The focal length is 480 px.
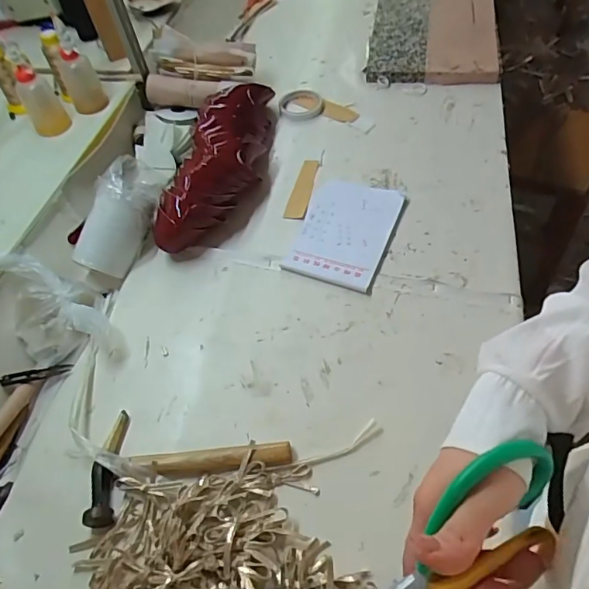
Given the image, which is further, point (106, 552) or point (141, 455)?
point (141, 455)

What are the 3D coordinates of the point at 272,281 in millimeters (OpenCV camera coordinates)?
(-35, -20, 760)

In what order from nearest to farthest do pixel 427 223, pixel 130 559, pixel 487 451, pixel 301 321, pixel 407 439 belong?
pixel 487 451 → pixel 130 559 → pixel 407 439 → pixel 301 321 → pixel 427 223

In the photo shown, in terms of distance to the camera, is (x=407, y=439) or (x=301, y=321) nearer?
(x=407, y=439)

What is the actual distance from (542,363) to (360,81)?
0.93 metres

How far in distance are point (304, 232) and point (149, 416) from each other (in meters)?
0.39

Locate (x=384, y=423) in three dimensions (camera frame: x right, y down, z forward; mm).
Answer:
(114, 164, 612)

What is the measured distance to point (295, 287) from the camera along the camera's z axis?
29.33 inches

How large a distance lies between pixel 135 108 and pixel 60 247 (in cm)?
40.3

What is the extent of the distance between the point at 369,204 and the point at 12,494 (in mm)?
674

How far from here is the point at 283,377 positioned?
662mm

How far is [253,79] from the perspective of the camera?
989 millimetres

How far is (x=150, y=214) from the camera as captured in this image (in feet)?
2.63

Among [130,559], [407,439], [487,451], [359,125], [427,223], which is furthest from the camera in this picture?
[359,125]

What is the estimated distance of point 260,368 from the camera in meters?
0.67

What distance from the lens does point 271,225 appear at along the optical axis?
0.83 metres

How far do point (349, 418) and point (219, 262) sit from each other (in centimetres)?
33.6

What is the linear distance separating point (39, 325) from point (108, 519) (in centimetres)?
31.5

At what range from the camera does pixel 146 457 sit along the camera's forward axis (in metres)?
0.60

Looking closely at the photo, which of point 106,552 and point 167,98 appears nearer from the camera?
point 106,552

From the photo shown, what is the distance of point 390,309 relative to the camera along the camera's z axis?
70.8 cm

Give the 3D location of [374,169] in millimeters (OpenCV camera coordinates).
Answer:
(149, -232, 892)

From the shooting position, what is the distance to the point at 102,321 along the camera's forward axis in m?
0.70
